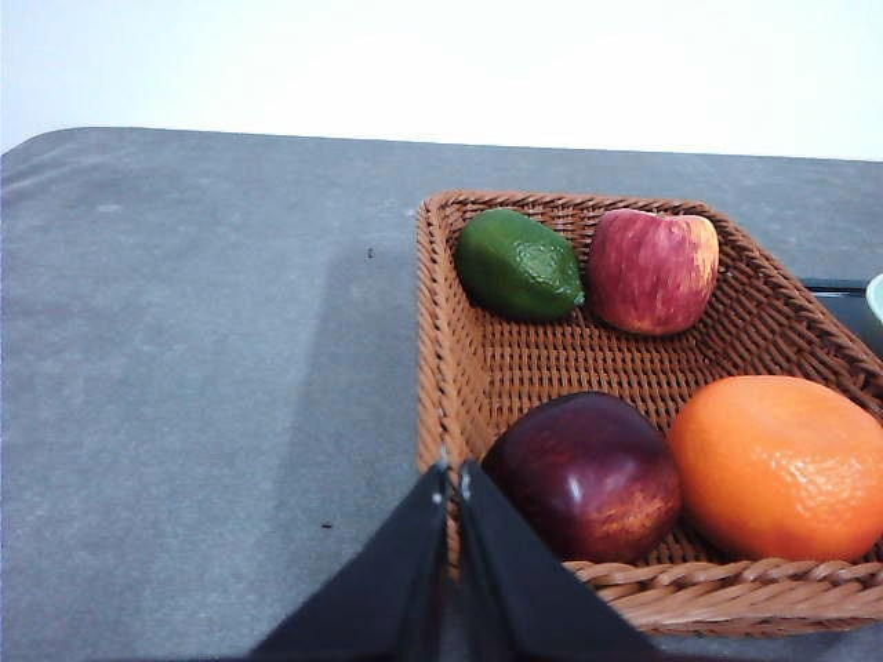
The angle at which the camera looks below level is 33°.
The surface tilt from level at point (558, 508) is 54°.
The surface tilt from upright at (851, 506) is 40°.
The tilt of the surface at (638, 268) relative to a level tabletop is 71°.
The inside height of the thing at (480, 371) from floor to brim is 5.5 cm.
